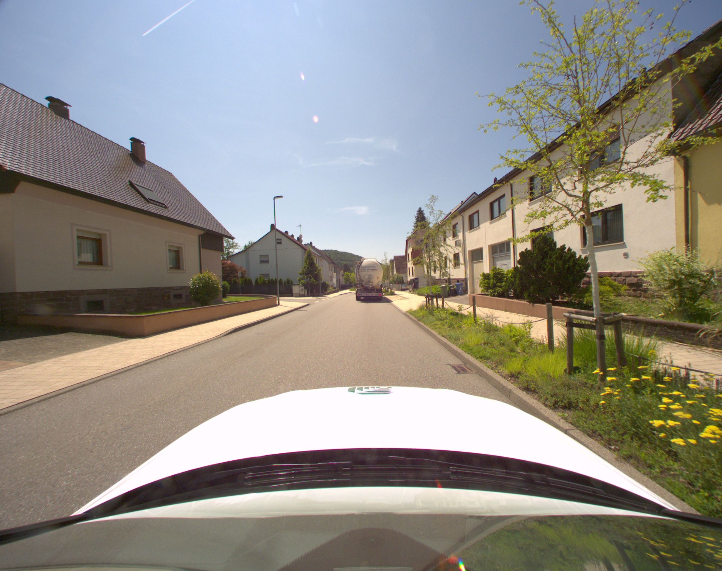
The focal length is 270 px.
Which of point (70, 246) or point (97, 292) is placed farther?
point (97, 292)

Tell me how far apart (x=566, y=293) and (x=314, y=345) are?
846cm

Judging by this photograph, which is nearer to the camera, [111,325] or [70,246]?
[111,325]

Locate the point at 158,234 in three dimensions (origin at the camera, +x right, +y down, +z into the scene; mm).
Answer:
(-10473, -2474, 13648)

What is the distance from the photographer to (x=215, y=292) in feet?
45.6

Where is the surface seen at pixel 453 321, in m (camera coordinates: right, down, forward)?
(2.96, 1.25, 9.20)

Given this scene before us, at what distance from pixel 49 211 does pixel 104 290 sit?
3.19m

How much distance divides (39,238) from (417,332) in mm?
12548

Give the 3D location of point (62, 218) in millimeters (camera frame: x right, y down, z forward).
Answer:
(-10563, -2250, 9389)

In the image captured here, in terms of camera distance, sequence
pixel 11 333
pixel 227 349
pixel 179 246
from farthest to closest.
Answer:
pixel 179 246 > pixel 11 333 > pixel 227 349

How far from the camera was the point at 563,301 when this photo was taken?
9.98 meters

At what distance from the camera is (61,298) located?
30.4ft

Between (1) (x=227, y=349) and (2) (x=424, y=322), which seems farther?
(2) (x=424, y=322)

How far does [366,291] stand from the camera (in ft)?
77.5

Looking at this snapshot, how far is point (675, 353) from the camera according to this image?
15.0ft

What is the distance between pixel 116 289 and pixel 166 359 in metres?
8.24

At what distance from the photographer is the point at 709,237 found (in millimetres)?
6936

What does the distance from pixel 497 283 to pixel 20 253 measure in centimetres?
1824

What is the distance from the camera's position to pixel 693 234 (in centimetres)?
727

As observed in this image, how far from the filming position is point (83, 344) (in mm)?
6961

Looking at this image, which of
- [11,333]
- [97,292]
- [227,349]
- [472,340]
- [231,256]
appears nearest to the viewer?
[472,340]

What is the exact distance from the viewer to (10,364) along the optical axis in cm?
530

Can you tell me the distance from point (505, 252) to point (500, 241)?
802 millimetres
